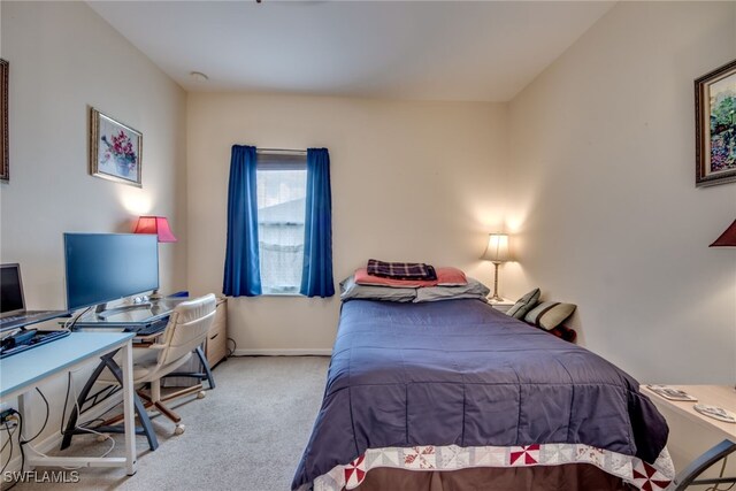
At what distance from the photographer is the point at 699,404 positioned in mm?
1087

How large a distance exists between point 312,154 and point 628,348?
3.03 m

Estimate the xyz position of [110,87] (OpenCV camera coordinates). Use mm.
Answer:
(-1887, -1156, 2219)

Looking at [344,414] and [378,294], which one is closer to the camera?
[344,414]

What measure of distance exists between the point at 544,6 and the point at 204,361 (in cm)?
362

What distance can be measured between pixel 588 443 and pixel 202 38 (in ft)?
11.3

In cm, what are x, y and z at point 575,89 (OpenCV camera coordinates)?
(163, -122, 237)

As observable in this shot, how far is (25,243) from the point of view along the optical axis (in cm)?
164

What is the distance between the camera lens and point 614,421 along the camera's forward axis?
128 centimetres

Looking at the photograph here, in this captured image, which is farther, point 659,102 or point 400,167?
point 400,167

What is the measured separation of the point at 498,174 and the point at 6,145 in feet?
12.5

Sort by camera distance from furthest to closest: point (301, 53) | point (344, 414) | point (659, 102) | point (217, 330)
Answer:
point (217, 330), point (301, 53), point (659, 102), point (344, 414)

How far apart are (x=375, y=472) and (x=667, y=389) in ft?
4.02

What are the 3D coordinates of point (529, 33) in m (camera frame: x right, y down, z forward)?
(1.21, -1.58, 2.26)

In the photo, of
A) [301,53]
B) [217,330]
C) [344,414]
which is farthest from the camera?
[217,330]

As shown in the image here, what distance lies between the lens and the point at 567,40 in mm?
2344

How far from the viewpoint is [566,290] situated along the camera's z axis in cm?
246

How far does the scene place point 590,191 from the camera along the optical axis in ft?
7.28

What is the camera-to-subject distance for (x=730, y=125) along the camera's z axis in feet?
4.52

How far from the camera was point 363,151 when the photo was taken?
3.30 m

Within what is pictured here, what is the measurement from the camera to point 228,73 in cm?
280

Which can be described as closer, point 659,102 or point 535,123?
point 659,102

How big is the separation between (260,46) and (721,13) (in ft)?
9.04
